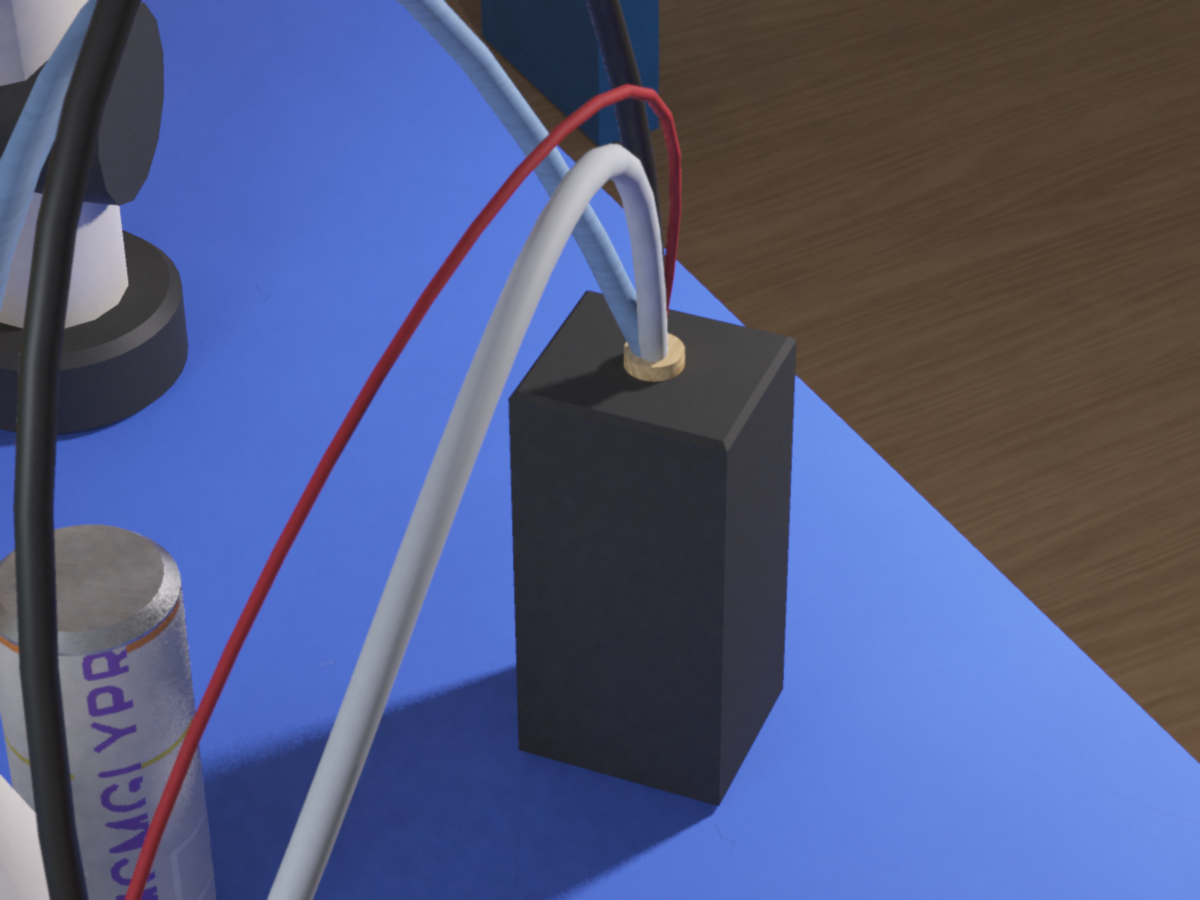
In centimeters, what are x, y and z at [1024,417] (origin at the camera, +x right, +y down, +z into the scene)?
(28.5, -2.2, 217.6)

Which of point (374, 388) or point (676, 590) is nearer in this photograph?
point (374, 388)

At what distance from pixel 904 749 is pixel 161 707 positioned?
253 millimetres

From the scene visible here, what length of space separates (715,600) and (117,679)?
18.0 centimetres

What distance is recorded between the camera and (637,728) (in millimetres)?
983

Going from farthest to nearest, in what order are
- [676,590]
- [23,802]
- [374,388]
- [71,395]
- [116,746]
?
[71,395], [676,590], [116,746], [23,802], [374,388]

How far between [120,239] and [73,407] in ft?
0.202

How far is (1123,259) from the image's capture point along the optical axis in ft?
7.619

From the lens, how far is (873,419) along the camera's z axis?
217.5cm

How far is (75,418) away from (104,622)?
0.287 metres

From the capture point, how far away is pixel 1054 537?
2075 mm

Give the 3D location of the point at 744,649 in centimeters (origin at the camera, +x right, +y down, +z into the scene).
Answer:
(4.3, 6.0, 97.4)

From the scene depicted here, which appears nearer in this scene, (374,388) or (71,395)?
(374,388)

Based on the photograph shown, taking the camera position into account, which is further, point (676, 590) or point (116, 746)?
point (676, 590)

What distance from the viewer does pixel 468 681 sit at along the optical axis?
1.038m

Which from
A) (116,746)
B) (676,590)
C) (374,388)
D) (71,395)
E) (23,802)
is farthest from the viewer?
(71,395)

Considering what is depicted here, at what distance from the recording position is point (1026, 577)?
2.044 m

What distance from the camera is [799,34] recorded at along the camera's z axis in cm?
257.3

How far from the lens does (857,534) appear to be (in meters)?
1.095

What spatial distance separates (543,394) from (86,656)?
15.5 centimetres

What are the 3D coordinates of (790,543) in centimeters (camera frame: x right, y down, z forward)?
(6.4, 3.2, 109.2)

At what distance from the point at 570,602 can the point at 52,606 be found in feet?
1.086

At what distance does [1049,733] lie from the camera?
3.337 ft
